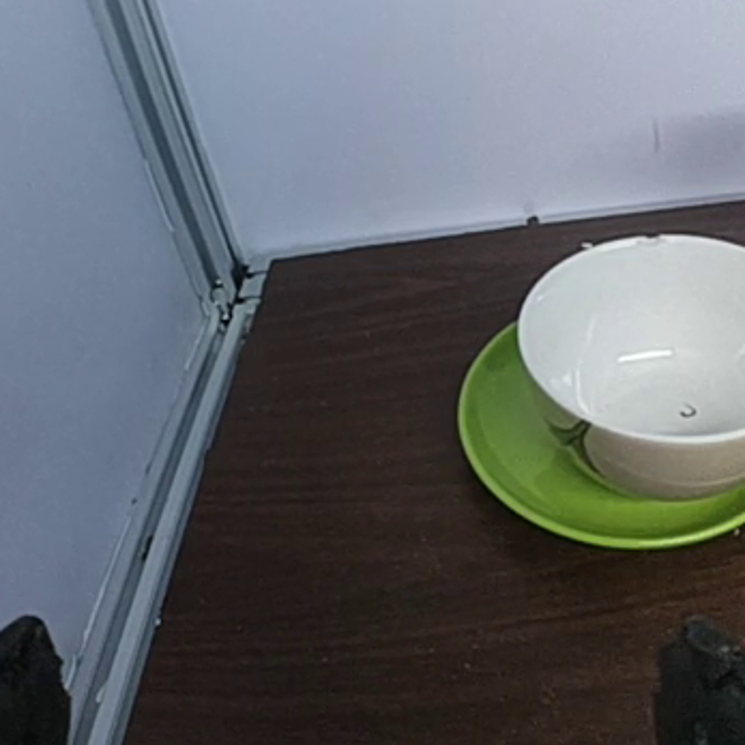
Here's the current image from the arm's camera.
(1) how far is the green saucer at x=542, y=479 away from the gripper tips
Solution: Around 19.6 centimetres
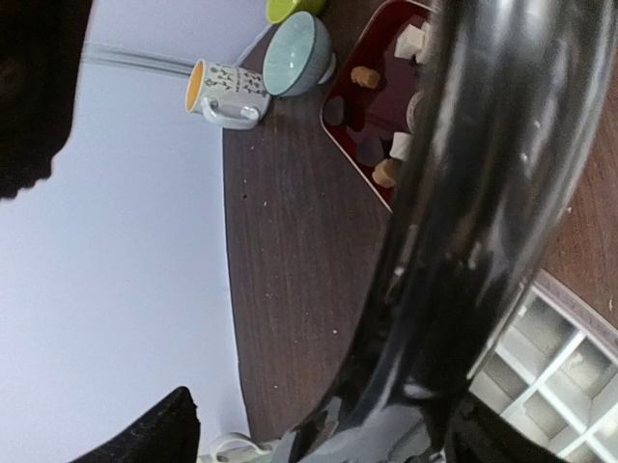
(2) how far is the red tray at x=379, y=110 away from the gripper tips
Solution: Around 28.7 centimetres
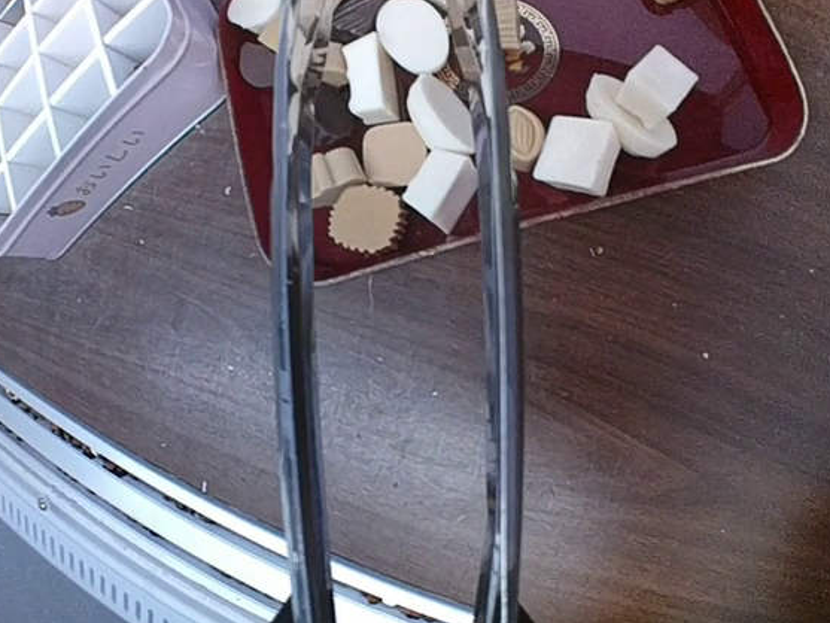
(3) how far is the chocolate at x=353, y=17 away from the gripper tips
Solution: Around 21.7 centimetres
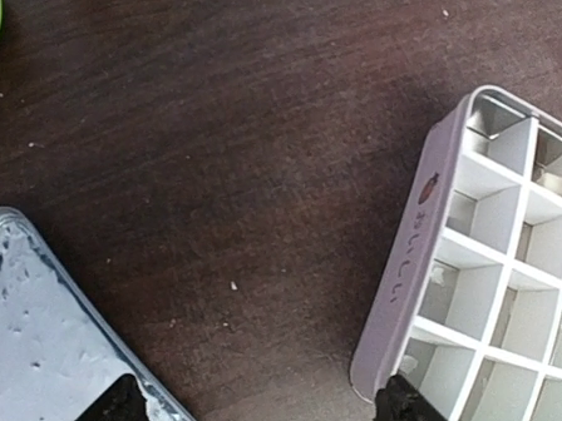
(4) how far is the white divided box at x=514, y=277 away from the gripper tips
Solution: Around 17.7 centimetres
